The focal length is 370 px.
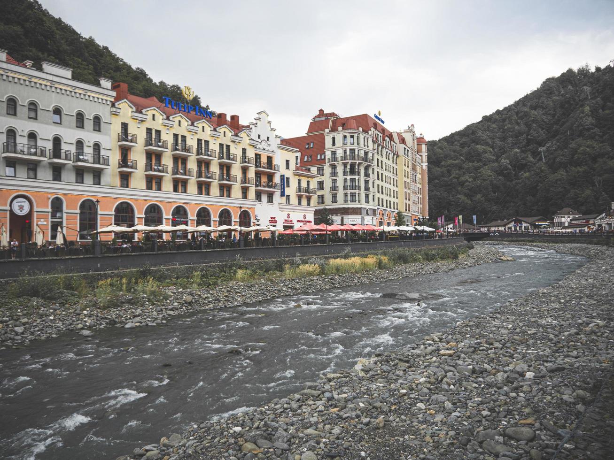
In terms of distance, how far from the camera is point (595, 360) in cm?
854

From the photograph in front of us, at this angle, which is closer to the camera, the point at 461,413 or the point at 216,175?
the point at 461,413

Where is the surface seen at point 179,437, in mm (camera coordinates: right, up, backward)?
(-2418, -3925, -6938)

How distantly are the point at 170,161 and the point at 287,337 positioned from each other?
122 ft

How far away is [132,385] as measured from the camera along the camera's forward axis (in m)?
9.88

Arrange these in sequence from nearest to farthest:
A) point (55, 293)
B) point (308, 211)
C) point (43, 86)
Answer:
point (55, 293), point (43, 86), point (308, 211)

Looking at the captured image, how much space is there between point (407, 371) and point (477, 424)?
292cm

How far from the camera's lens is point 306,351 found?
12.3 meters

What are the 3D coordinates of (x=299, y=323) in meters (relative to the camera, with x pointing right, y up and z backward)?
(-0.34, -4.18, -16.36)

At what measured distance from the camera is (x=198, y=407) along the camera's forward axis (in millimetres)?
8508

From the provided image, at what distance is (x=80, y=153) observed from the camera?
37.1 m

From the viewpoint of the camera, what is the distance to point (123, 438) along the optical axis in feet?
24.0

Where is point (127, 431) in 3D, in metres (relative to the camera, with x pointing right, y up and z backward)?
(-3.72, -4.17, -7.57)

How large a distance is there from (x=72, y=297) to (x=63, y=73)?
96.3 ft

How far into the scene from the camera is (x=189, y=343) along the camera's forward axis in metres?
13.7

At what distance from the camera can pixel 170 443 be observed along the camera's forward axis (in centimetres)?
674

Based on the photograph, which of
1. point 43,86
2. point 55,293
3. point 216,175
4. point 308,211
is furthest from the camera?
point 308,211

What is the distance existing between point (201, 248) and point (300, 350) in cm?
1895

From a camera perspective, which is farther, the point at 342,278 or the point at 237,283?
the point at 342,278

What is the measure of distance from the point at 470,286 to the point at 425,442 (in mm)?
23318

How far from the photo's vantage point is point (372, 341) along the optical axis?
13.1 m

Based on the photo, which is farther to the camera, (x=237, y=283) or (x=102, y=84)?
(x=102, y=84)

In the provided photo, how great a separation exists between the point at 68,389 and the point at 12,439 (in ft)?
7.50
